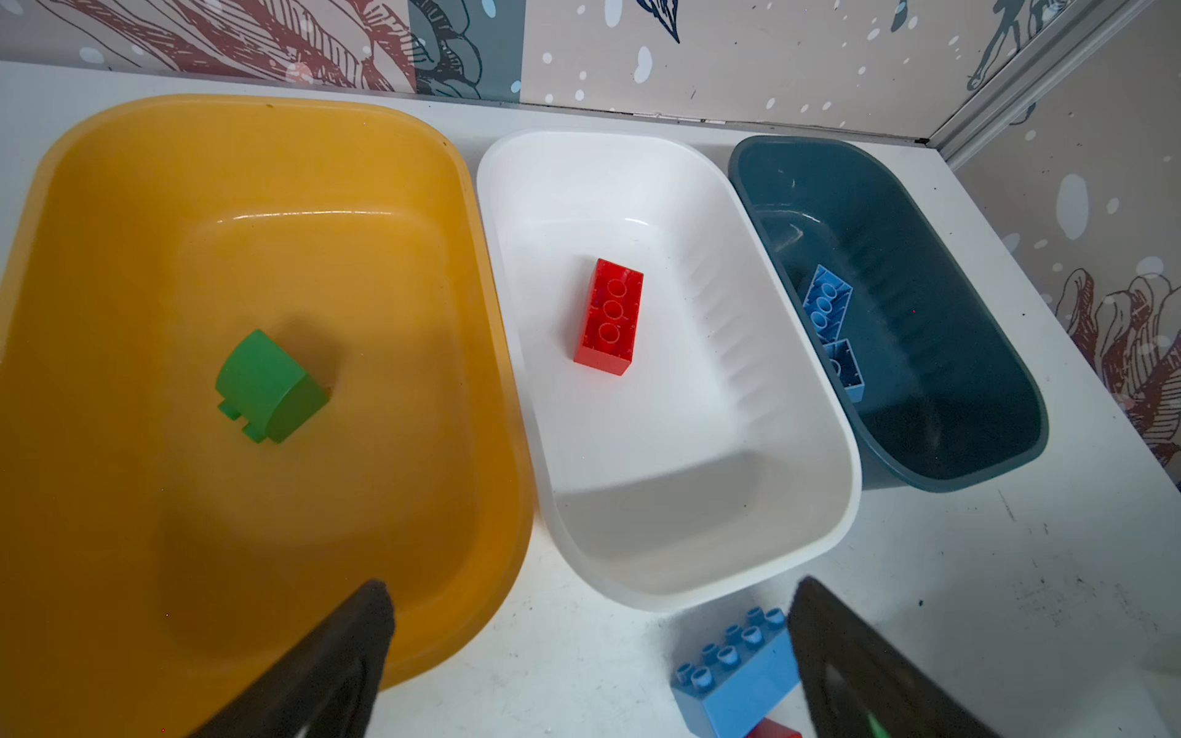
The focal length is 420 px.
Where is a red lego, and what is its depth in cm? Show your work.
Position in the image: (612, 303)
Edges: (600, 370), (623, 267)
Apparent size = √((623 − 600)² + (370 − 267)²) = 106 px
Physical size ≈ 6.6 cm
Depth = focal length × physical size / apparent size = 420 × 6.6 / 106 = 26.2 cm
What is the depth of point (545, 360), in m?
0.251
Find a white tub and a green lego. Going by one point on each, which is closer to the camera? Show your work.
White tub: pixel (699, 467), depth ≈ 25.0 cm
Green lego: pixel (268, 390), depth ≈ 18.0 cm
Comparison: 18.0 < 25.0
Closer: green lego
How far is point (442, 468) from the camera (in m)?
0.212
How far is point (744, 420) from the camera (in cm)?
26.8
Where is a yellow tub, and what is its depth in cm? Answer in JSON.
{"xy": [219, 216], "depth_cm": 22.8}
